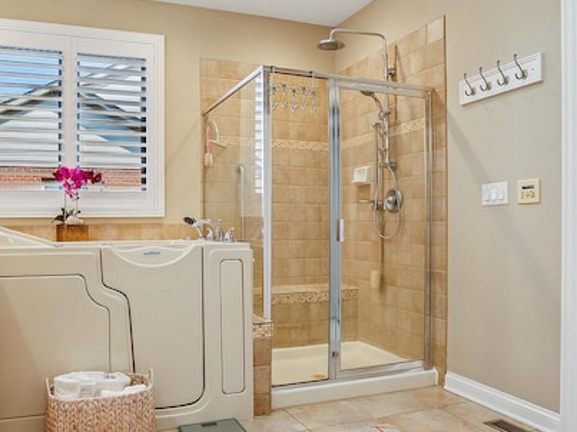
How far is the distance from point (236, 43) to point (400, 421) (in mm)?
2892

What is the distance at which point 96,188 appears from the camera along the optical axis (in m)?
3.39

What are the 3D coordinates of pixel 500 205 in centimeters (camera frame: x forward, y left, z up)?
(281, -113, 5)

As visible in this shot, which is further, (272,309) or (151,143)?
(151,143)

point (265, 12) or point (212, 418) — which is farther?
point (265, 12)

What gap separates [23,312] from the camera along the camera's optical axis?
2064 mm

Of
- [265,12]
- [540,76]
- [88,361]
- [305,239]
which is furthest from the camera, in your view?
[265,12]

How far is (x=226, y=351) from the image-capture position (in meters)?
2.47

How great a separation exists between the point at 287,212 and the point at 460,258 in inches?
41.8

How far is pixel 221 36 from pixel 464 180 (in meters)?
2.09

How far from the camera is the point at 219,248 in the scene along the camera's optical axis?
2481 mm

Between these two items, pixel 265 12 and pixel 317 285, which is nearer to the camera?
pixel 317 285

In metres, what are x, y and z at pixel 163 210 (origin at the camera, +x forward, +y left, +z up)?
(3.57, 0.92, 0.04)

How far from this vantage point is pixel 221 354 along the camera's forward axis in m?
2.46

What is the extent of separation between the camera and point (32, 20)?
3276 mm

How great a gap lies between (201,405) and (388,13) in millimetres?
2955

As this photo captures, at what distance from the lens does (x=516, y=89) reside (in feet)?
8.99

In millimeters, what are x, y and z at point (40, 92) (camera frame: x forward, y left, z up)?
(3250, 1684, 842)

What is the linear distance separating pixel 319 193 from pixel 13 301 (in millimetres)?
1803

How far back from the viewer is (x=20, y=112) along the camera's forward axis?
320 centimetres

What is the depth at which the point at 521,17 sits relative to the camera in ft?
8.99

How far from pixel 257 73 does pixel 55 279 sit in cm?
165

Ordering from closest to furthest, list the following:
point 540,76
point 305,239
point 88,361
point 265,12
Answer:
1. point 88,361
2. point 540,76
3. point 305,239
4. point 265,12
